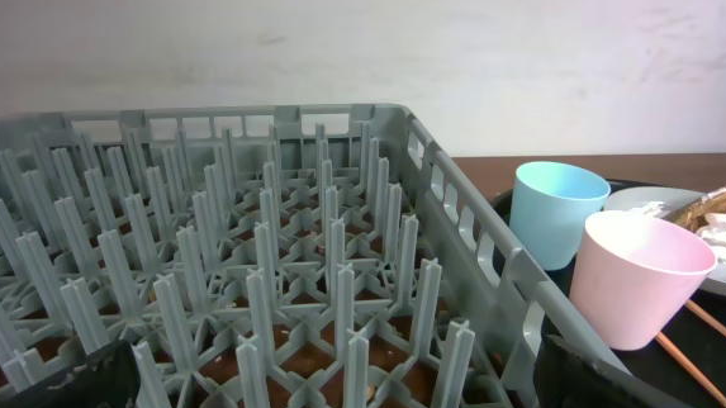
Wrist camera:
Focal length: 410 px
(1) In normalised coordinates running from -1 at the right edge to +1 at the left edge, is the blue cup @ (561, 213)'s horizontal coordinate negative or positive?
Solution: Negative
(2) After rotating the image 180 degrees, is the blue cup @ (561, 213) on the right or left of the pink cup @ (672, 260)?
Solution: Right
(3) Which side edge of the image, left or right, would the pink cup @ (672, 260) reach first if pushed sideways along the shortest route out?
Solution: Right
